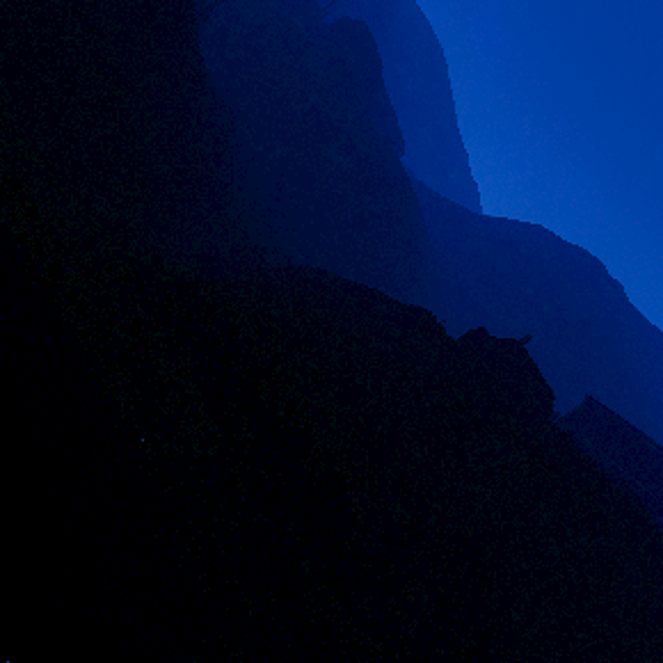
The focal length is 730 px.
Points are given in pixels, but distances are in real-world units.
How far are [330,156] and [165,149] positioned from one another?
31.1 m

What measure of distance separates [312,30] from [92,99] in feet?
155

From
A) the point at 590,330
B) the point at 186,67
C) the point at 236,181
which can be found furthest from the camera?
the point at 590,330

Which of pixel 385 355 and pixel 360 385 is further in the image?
pixel 385 355

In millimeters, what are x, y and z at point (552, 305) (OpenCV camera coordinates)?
(22742, -3242, 81591)

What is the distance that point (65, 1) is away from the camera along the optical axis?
22608mm

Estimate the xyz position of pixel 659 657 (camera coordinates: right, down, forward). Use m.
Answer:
(8.75, 8.74, 22.56)

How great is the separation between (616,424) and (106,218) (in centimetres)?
3266

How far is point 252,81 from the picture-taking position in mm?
55799

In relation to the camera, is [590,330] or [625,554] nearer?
[625,554]

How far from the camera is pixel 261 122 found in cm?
5465

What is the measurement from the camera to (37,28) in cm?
2179

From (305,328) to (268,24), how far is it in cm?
4341

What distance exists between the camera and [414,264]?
65.1 m

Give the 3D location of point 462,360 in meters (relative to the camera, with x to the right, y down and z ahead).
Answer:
(4.71, 0.91, 28.44)

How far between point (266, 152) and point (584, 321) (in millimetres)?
43854

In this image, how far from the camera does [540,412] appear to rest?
30.9 m

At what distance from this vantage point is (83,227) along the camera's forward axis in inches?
750

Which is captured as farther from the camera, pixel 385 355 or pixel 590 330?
pixel 590 330

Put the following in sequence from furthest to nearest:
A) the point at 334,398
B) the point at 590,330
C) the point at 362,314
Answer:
the point at 590,330 > the point at 362,314 > the point at 334,398

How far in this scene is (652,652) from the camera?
887 inches

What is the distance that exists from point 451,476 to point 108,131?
1618 centimetres

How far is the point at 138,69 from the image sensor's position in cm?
2643
